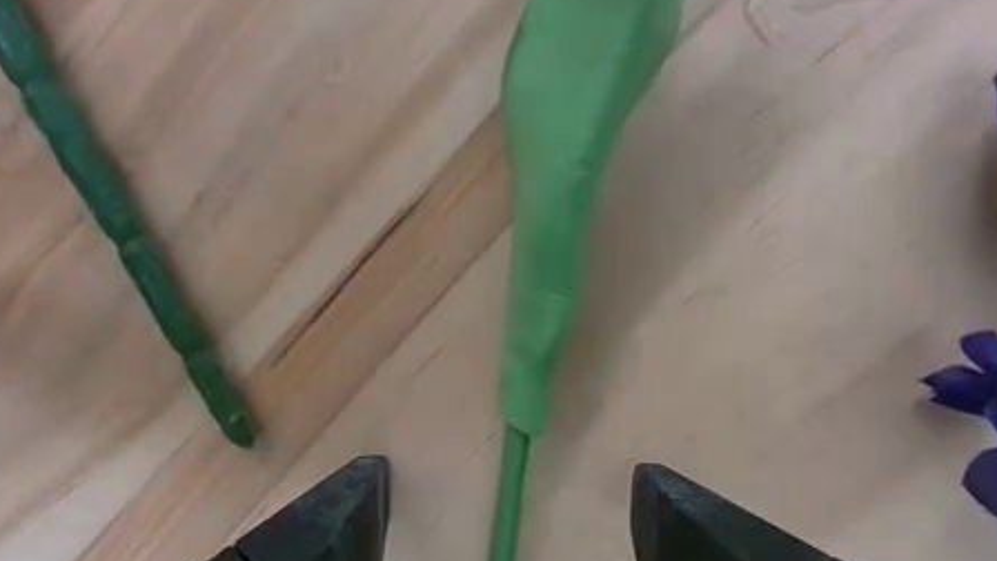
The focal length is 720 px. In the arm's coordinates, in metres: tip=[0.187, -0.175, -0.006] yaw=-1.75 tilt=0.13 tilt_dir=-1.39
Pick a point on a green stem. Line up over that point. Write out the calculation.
Green stem: at (515, 437)
Spot straight below the gripper: (516, 493)
Offset right in the picture ≈ 0.000 m
Offset up in the picture ≈ 0.009 m
Picture right, in the arm's axes = (cos(yaw), sin(yaw)) = (cos(-1.75), sin(-1.75)) = (-0.178, -0.984)
Picture up, in the arm's axes = (-sin(yaw), cos(yaw)) = (0.984, -0.178)
Move = offset right × picture right + offset up × picture up = 0.000 × (-0.178, -0.984) + 0.009 × (0.984, -0.178) = (0.009, -0.002) m
New position = tip + move = (0.187, -0.175) + (0.009, -0.002) = (0.196, -0.177) m
Length of the move = √(0.009² + (-0.002)²) = 0.009 m
Lined up to begin with (within 0.02 m)? 0.009 < 0.02, so yes
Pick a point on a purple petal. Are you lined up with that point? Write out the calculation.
Purple petal: at (989, 348)
Spot straight below the gripper: (516, 493)
Offset right in the picture ≈ 0.062 m
Offset up in the picture ≈ 0.026 m
Picture right, in the arm's axes = (cos(yaw), sin(yaw)) = (cos(-1.75), sin(-1.75)) = (-0.178, -0.984)
Picture up, in the arm's axes = (-sin(yaw), cos(yaw)) = (0.984, -0.178)
Move = offset right × picture right + offset up × picture up = 0.062 × (-0.178, -0.984) + 0.026 × (0.984, -0.178) = (0.015, -0.066) m
New position = tip + move = (0.187, -0.175) + (0.015, -0.066) = (0.202, -0.241) m
Length of the move = √(0.015² + (-0.066)²) = 0.068 m
Lined up (within 0.02 m)? 0.068 ≥ 0.02, so no
